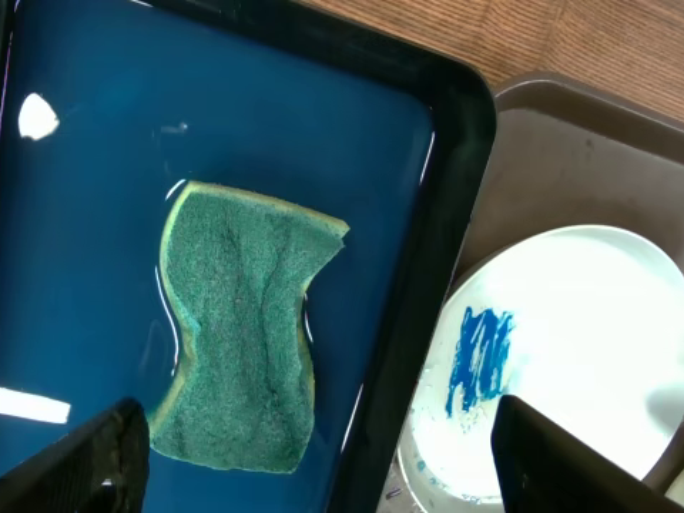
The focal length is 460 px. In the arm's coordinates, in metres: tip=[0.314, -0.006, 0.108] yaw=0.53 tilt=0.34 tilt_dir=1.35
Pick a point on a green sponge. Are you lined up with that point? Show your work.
Green sponge: pixel (250, 244)
Going straight down, the gripper lands at: (265, 295)
Gap right in the image ≈ -0.005 m
Gap up in the image ≈ 0.021 m
Image right, in the arm's axes = (cos(yaw), sin(yaw)) = (cos(0.53), sin(0.53)) = (0.863, 0.506)
Image up, in the arm's axes = (-sin(yaw), cos(yaw)) = (-0.506, 0.863)
Move = gap right × image right + gap up × image up = -0.005 × (0.863, 0.506) + 0.021 × (-0.506, 0.863) = (-0.015, 0.016) m
New position = tip + move = (0.314, -0.006) + (-0.015, 0.016) = (0.299, 0.010) m
Length of the move = √((-0.015)² + 0.016²) = 0.022 m
Lined up (within 0.02 m)? 0.022 ≥ 0.02, so no
